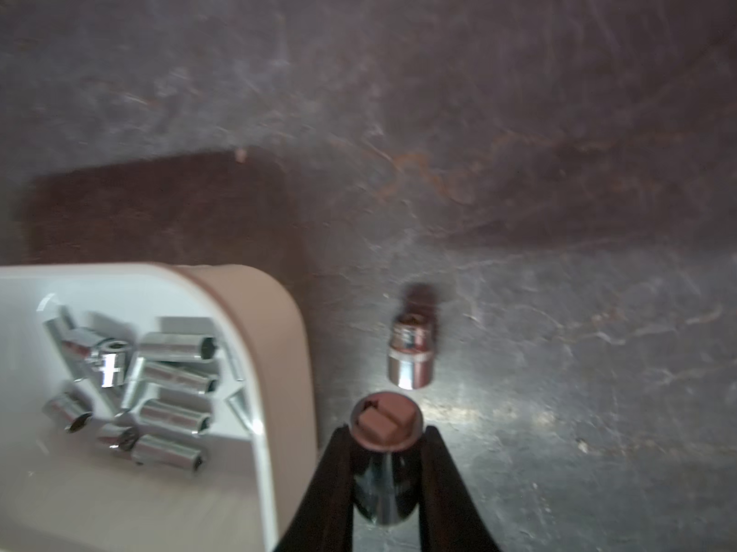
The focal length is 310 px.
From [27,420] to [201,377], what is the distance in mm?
158

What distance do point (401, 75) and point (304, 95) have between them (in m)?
0.052

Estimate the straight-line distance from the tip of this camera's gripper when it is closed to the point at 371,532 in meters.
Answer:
0.146

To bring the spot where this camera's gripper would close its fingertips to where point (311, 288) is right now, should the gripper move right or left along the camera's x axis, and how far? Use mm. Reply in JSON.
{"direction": "left", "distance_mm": 38}

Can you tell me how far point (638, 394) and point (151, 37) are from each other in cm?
31.6

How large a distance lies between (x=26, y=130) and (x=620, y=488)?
423 millimetres

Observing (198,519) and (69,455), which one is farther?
(69,455)

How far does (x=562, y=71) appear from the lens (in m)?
0.129

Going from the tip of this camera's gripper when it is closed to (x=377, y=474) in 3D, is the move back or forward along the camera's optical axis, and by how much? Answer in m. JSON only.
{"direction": "back", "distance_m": 0.017}

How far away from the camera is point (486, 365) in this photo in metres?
0.159

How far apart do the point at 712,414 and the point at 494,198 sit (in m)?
0.134

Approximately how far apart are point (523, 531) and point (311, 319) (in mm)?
161

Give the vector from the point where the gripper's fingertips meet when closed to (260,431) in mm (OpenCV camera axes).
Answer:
(-47, 7, 29)

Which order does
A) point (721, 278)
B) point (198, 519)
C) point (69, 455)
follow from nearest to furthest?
point (721, 278) → point (198, 519) → point (69, 455)

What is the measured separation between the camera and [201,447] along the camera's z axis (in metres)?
0.226

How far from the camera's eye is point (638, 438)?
14.3cm

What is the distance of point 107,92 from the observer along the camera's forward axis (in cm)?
20.2

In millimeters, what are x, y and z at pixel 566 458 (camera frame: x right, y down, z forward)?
(102, 87, 155)

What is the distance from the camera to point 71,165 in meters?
0.222

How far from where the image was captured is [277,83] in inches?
6.60

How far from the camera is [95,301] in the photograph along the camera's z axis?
0.234 metres

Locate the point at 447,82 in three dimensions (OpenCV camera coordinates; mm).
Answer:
(37, -85, 143)

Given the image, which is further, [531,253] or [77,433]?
[77,433]

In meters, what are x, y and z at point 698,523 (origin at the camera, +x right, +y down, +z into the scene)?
(0.159, 0.111, 0.142)

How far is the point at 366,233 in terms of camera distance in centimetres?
16.6

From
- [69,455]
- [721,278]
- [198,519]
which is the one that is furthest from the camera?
[69,455]
